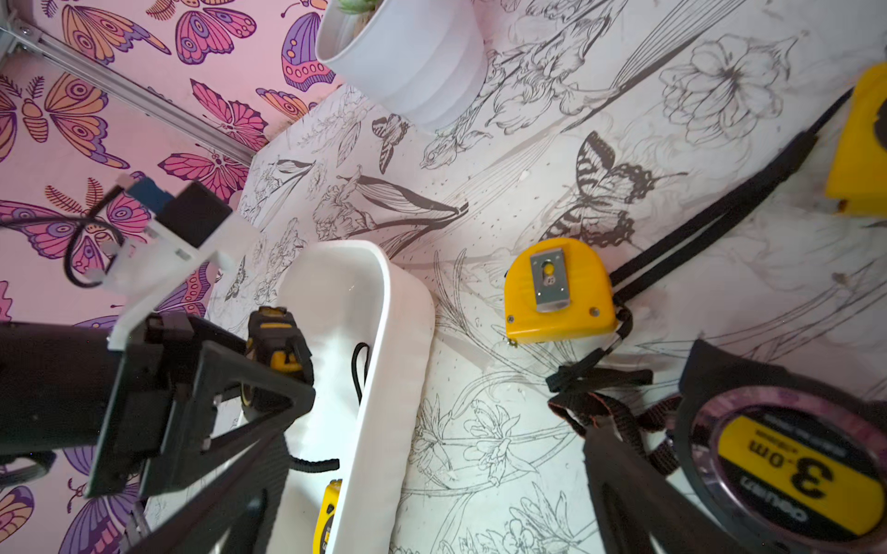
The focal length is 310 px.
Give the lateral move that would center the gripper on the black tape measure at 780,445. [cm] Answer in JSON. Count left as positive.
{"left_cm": -11.1}

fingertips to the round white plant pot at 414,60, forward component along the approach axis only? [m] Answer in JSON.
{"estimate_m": 0.218}

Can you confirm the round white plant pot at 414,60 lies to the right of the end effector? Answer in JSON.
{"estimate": false}

